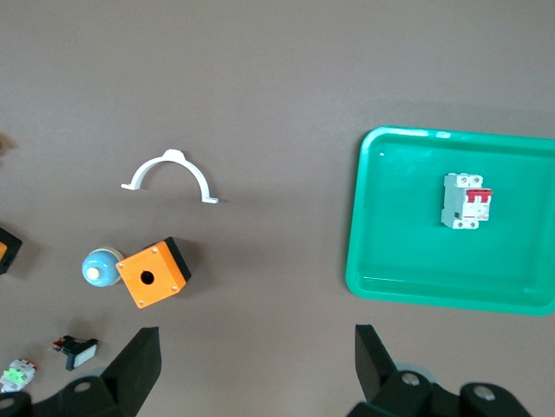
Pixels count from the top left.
1. After a top-bottom mirror of this image, would the green tray located at [408, 258] sit in the right or left half?
(A) right (B) left
(A) right
2. Turn this photo 90° to the right: does the white clip end up above or below the circuit breaker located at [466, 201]?
(A) above (B) below
(A) above
3. To slide the green tray located at [408, 258] to the nearest side edge of the photo, which way should it move, right or left?
(A) right (B) left
(A) right
4. In a left-right mirrored copy of the photo, which side of the circuit breaker is the white clip on, right or left?
(A) right (B) left
(A) right
